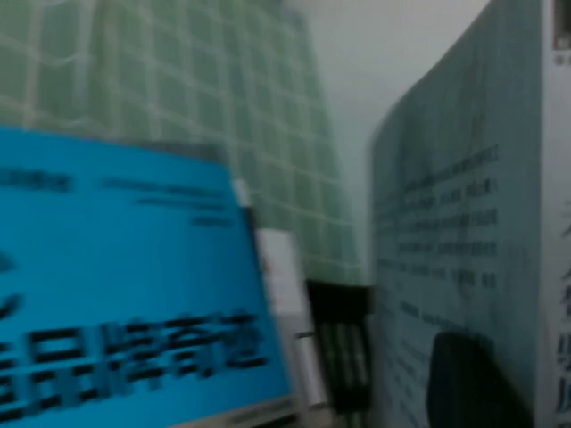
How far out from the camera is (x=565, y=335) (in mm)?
82

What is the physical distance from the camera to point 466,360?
9.7cm

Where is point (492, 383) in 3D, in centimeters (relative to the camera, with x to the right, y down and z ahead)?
(3.5, 2.7, 8.9)

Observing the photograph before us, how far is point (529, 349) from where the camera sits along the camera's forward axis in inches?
3.39

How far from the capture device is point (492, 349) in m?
0.099

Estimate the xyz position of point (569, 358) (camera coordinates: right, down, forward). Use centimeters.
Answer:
(4.4, 2.1, 8.2)

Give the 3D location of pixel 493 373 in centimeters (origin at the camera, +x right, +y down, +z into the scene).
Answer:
(3.7, 2.6, 9.3)

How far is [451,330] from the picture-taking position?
0.395 ft

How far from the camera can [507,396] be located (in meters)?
0.085

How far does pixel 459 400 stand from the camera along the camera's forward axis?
84mm

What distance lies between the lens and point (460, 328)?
115 millimetres

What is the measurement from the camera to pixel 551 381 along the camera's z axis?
8.3 centimetres
